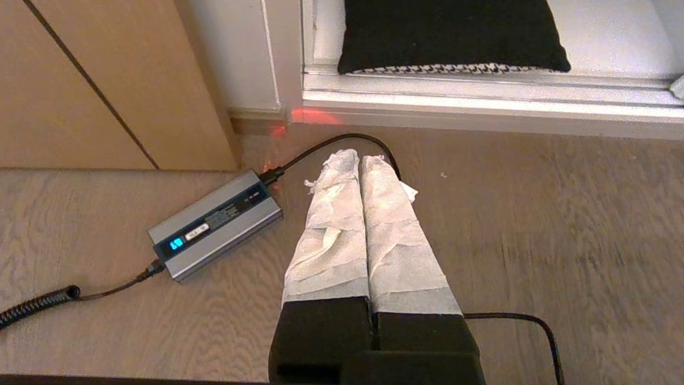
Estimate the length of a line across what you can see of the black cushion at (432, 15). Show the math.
True size ≈ 40.6 cm
Opposite edges: (345, 15), (551, 15)
Size in pixels = 551 - 345 = 206 px
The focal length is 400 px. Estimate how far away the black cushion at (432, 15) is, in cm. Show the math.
Depth = focal length * true size / size in pixels = 400 * 40.6 / 206 = 78.8 cm
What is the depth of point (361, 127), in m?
0.85
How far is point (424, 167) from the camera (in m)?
0.81
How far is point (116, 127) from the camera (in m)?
0.65
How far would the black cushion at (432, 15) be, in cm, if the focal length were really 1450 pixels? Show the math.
Depth = focal length * true size / size in pixels = 1450 * 40.6 / 206 = 285.8 cm
